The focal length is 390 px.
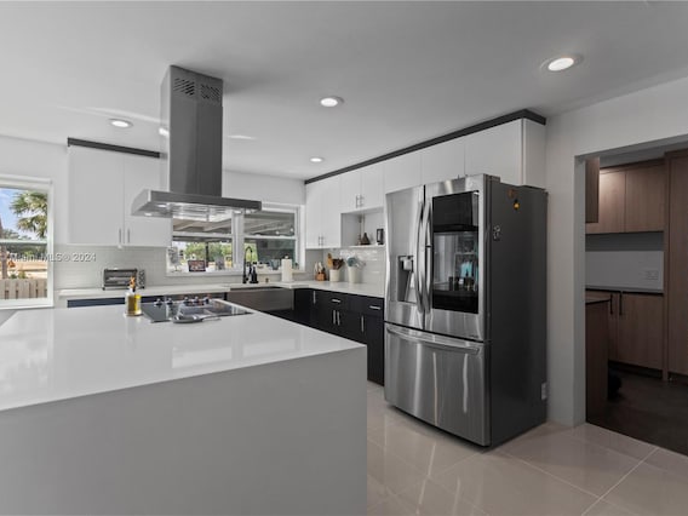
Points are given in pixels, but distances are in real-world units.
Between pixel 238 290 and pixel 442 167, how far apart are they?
2513 millimetres

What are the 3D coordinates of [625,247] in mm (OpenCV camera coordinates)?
(3272, -120, 4671)

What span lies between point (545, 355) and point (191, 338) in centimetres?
259

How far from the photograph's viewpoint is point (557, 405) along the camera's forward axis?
2989 mm

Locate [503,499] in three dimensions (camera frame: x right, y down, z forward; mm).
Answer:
(829, 1263, 2069)

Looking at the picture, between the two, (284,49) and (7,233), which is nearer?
(284,49)

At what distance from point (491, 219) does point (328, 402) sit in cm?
171

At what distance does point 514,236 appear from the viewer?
2.77 meters

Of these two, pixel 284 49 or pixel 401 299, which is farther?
pixel 401 299

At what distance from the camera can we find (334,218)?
16.1 ft

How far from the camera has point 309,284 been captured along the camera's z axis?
189 inches

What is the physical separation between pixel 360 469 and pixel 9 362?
4.51ft

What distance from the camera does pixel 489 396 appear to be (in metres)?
2.60

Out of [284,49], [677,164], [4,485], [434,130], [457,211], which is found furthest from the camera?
[677,164]

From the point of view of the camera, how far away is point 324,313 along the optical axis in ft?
14.5

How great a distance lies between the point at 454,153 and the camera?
11.1 ft

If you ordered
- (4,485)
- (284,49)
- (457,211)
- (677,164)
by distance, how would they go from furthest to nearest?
(677,164)
(457,211)
(284,49)
(4,485)

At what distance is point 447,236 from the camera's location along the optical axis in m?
2.82

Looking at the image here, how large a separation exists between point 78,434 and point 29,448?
0.36 ft

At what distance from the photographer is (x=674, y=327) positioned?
399 cm

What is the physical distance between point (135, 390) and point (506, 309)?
2.34 m

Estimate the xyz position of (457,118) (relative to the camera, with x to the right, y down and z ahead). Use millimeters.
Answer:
(880, -1092, 3076)

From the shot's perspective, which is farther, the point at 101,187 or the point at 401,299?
the point at 101,187
